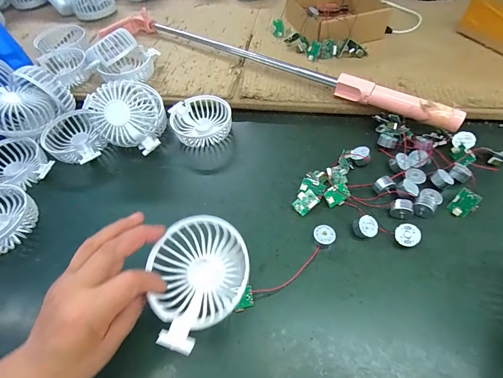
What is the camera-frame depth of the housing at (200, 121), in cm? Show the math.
Opposite edges: (169, 121), (232, 121)
True size across the view: about 9.9 cm
Size in pixels = 232 - 169 = 63 px
Focal length: about 280 px
Depth = focal length * true size / size in pixels = 280 * 9.9 / 63 = 44.0 cm
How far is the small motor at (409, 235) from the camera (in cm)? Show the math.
Opposite edges: (394, 235), (421, 235)
True size across the view: about 3.0 cm
Size in pixels = 421 - 394 = 27 px
Depth = focal length * true size / size in pixels = 280 * 3.0 / 27 = 31.1 cm
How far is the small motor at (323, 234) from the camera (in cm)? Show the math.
Opposite edges: (312, 235), (336, 235)
True size across the view: about 2.7 cm
Size in pixels = 336 - 312 = 24 px
Depth = focal length * true size / size in pixels = 280 * 2.7 / 24 = 31.5 cm
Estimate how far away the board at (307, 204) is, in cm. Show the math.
Opposite edges: (295, 210), (314, 193)
True size across the view: about 3.2 cm
Size in pixels = sqrt((314 - 295)^2 + (210 - 193)^2) = 25 px
Depth = focal length * true size / size in pixels = 280 * 3.2 / 25 = 35.8 cm
